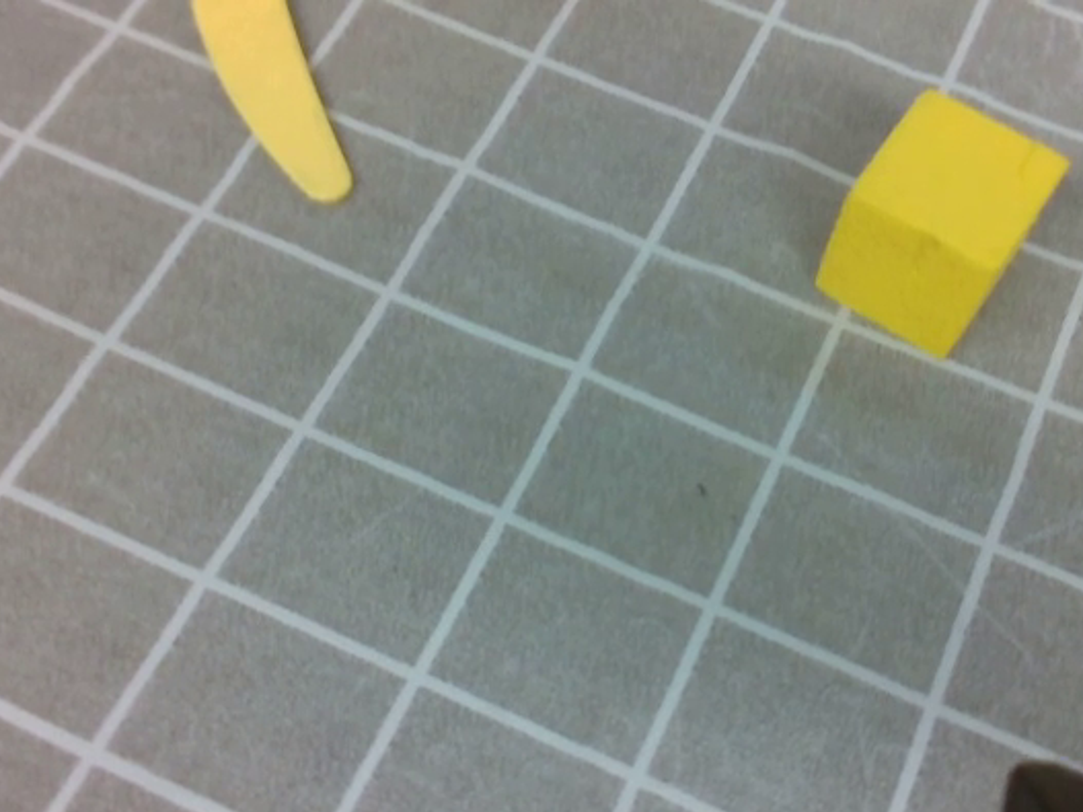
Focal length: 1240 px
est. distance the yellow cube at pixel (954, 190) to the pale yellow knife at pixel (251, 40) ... 0.174 meters
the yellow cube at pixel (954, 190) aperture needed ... 0.035 meters
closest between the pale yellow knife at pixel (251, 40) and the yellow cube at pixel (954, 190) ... The yellow cube
